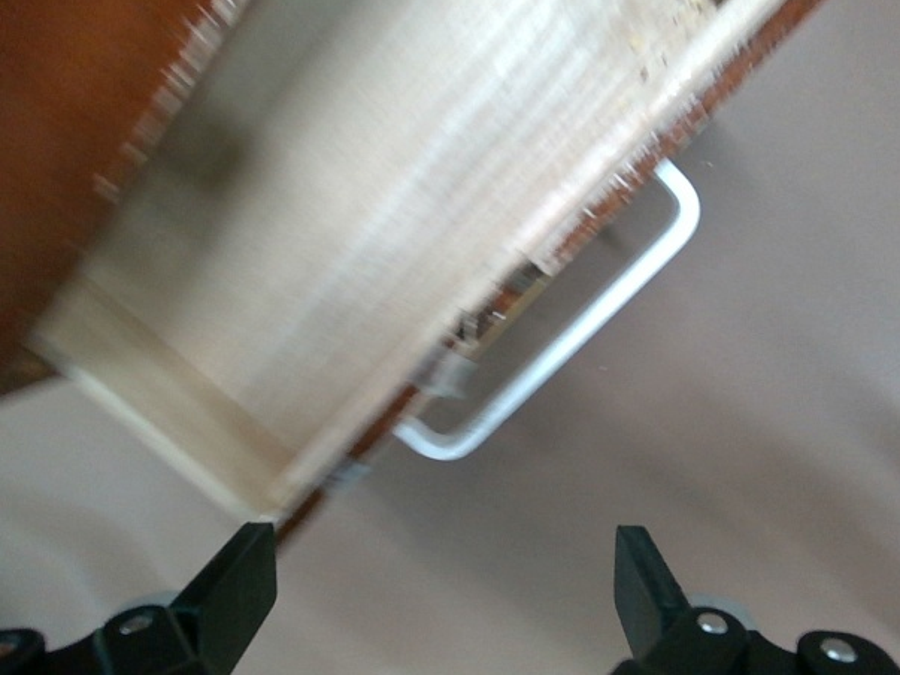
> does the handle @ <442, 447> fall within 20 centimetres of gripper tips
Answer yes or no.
yes
